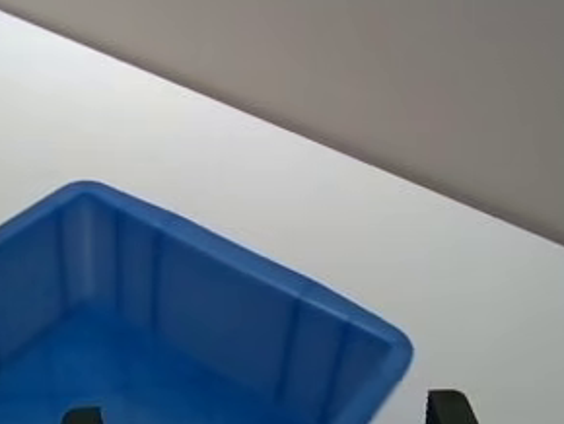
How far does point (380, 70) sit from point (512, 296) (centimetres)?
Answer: 17.3 cm
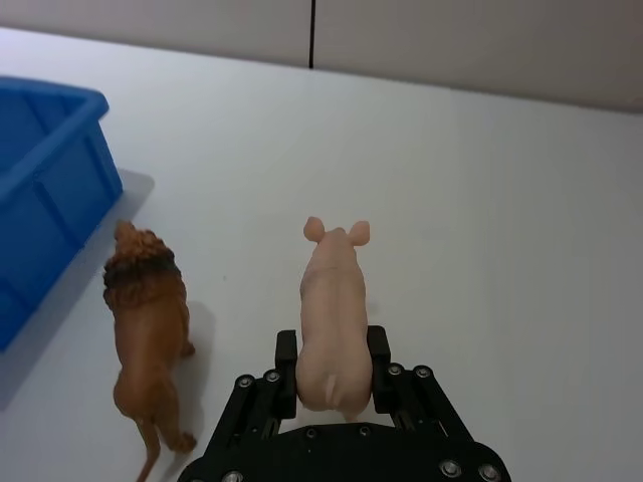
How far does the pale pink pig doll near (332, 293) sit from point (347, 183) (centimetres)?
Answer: 15.9 cm
